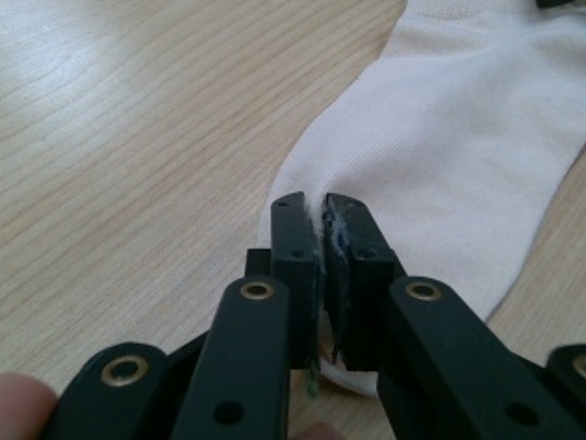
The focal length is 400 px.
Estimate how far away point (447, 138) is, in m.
0.12
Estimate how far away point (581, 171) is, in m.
0.13
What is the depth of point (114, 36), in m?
0.16
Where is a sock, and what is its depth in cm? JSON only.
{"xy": [447, 142], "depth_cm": 12.2}
